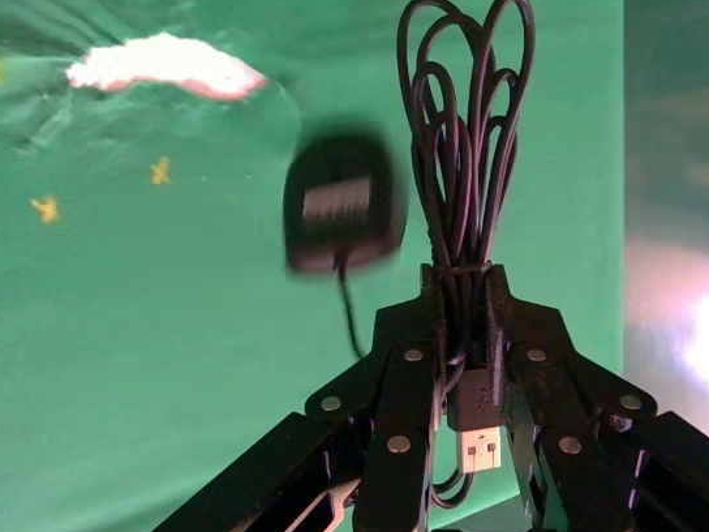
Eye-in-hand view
Query: How far apart are the surface at (20, 434) and the mouse at (342, 204) in real space, point to point? I need it in mm. Digits only.
Result: 245
Query: From the camera, how far is the surface at (60, 125)? I need it in mm. Digits only.
Result: 335
Query: From this vantage point, how far off is the mouse at (342, 204)? I need it in mm. Digits only.
Result: 390
Query: Please report the distance between the lens and the surface at (20, 434). I need it in mm. Digits only.
Result: 373
Query: Is the surface at (213, 334) at a shallower depth than the surface at (601, 425)?
Result: nope
Query: How much is the distance from the surface at (601, 425) to the surface at (213, 334)? I need it in mm. Digits only.
Result: 325
Query: What's the distance to the surface at (9, 347) from the camera position? I need it in mm. Digits only.
Result: 359
